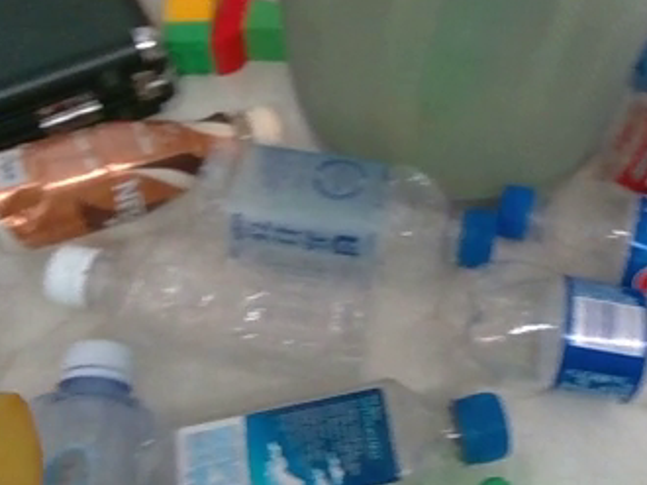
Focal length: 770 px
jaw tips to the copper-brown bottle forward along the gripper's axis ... 28.8 cm
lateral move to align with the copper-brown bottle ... left 16.9 cm
